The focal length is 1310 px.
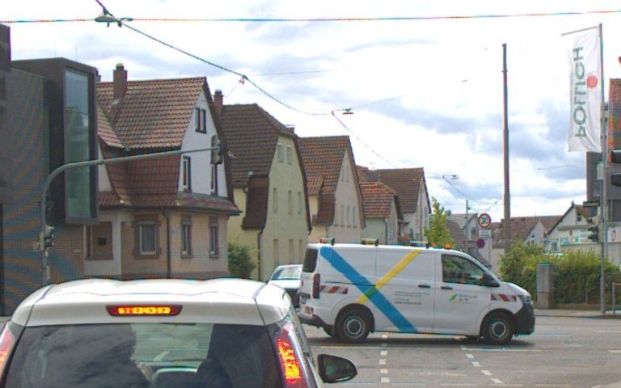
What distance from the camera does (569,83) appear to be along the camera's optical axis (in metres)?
55.1

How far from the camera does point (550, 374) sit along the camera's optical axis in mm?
20162

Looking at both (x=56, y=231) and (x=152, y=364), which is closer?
(x=152, y=364)

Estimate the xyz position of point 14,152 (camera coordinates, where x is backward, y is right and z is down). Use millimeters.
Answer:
(-48703, -10938, -1460)

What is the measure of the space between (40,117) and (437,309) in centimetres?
2774

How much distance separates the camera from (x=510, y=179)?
190ft

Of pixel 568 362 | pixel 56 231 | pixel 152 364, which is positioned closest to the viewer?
pixel 152 364

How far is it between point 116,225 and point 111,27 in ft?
101

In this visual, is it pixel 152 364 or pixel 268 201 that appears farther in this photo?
pixel 268 201

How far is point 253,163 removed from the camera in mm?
76519

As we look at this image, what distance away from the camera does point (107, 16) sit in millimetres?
30245

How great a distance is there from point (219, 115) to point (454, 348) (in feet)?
181

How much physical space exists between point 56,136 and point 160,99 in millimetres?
14089

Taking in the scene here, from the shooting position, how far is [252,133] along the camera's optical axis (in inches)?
3083

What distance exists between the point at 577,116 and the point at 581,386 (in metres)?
37.7

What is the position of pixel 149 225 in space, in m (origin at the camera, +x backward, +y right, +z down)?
(-62.56, -7.71, 1.48)

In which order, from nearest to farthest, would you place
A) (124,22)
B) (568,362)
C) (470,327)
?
1. (568,362)
2. (470,327)
3. (124,22)

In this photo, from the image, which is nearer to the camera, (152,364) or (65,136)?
(152,364)

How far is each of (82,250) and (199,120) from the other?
1392 cm

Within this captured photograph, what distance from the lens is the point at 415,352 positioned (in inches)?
968

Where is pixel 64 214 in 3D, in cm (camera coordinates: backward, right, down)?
(-5173, -969, 79)

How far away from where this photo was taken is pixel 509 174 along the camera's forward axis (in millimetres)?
57910

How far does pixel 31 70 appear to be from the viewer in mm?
52289
